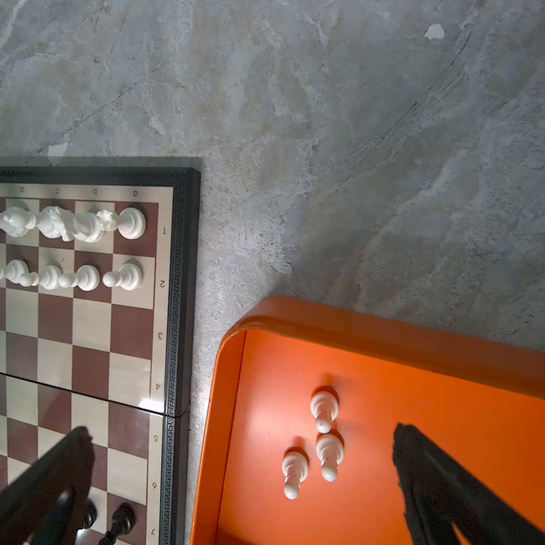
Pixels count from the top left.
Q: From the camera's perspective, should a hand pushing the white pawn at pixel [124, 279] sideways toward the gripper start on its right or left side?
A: left
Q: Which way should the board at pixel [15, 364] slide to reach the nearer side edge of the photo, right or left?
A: left
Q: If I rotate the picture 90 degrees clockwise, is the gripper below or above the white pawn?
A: below
